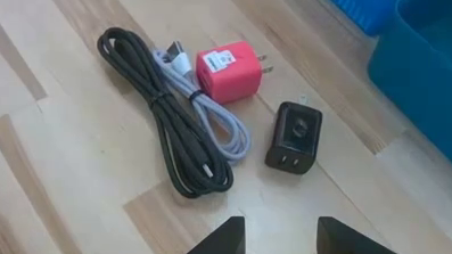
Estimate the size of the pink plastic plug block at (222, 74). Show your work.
Physical size: about 5.0 cm
Endpoints: (196, 81), (261, 65)
Size in pixels = sqrt((261 - 196)^2 + (81 - 65)^2) = 67 px
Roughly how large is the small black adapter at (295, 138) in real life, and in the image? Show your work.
Physical size: about 4.7 cm
Endpoints: (287, 171), (304, 105)
Size in pixels = sqrt((304 - 287)^2 + (171 - 105)^2) = 68 px
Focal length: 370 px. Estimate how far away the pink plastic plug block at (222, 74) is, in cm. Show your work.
Depth = focal length * physical size / size in pixels = 370 * 5.0 / 67 = 27.6 cm
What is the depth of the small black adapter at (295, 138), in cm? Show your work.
Depth = focal length * physical size / size in pixels = 370 * 4.7 / 68 = 25.6 cm
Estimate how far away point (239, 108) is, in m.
0.287
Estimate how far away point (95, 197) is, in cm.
23.8
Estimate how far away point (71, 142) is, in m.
0.251
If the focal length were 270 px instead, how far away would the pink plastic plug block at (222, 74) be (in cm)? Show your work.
Depth = focal length * physical size / size in pixels = 270 * 5.0 / 67 = 20.1 cm
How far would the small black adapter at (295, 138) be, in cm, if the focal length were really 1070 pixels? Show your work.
Depth = focal length * physical size / size in pixels = 1070 * 4.7 / 68 = 74.0 cm
